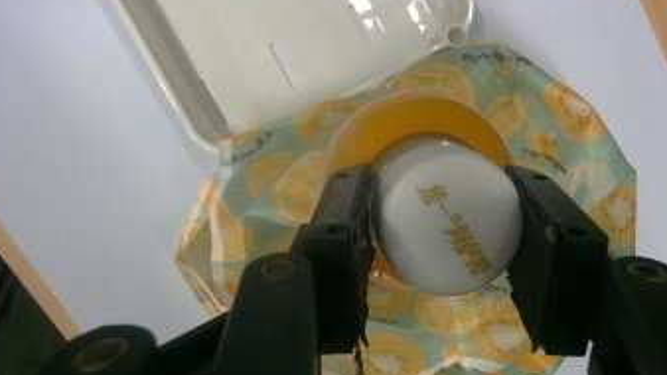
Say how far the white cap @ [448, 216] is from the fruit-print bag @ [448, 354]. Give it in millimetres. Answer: It comes to 206 mm.
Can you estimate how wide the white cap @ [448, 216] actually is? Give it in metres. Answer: My estimate is 0.031 m.
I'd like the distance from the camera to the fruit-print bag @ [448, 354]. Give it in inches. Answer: About 10.6 in.
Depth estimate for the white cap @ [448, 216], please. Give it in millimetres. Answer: Estimated at 91 mm.
